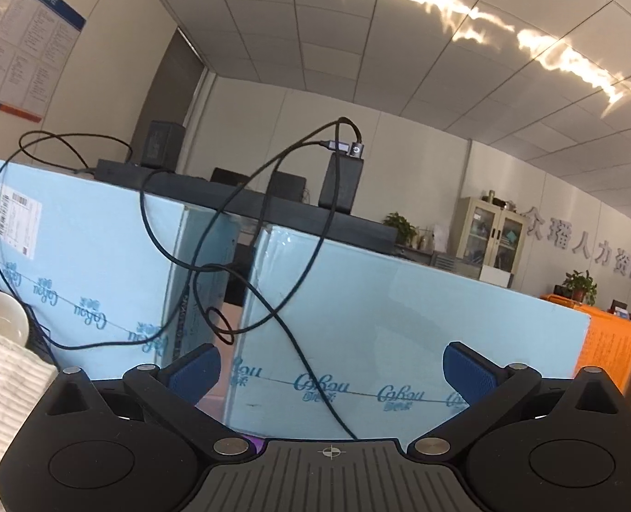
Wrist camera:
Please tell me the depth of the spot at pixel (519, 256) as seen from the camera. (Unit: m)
~3.630 m
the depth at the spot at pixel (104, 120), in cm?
~228.0 cm
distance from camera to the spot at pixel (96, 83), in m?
~1.997 m
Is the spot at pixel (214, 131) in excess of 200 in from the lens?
no
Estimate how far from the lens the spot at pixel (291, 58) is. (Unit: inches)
~125.0 in
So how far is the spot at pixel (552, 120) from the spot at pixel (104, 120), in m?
~4.038 m
